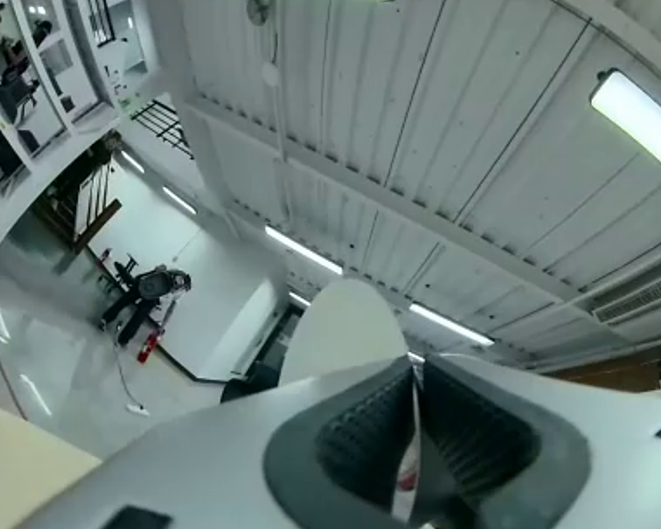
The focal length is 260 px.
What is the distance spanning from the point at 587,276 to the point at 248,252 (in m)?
5.543

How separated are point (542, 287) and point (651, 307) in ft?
3.592

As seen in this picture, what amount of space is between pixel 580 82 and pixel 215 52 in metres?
3.126

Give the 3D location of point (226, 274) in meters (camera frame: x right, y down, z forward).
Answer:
(-2.042, 0.224, 5.357)

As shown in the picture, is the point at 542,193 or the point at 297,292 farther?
the point at 297,292

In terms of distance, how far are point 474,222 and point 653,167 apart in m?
1.518

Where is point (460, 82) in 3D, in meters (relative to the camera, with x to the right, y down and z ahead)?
(0.732, -1.123, 1.234)

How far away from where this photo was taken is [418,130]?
1702mm

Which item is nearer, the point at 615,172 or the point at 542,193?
the point at 615,172

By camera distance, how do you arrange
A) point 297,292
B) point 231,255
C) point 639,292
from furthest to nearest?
point 297,292 > point 231,255 > point 639,292

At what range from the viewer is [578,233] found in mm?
1490

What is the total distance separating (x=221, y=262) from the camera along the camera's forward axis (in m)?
5.414

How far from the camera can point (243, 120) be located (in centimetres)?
273.9

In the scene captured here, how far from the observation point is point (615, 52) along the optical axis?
529mm

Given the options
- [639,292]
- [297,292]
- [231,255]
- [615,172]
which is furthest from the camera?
[297,292]

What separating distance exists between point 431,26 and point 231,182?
3879mm

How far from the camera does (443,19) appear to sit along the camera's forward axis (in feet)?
3.262

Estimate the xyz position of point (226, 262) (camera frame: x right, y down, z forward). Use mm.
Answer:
(-2073, -9, 5424)

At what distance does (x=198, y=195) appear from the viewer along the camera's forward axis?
5.632 meters

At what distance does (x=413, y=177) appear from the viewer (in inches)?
83.08

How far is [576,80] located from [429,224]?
163.6 cm

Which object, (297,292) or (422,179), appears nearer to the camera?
(422,179)

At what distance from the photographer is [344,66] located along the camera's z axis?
63.96 inches
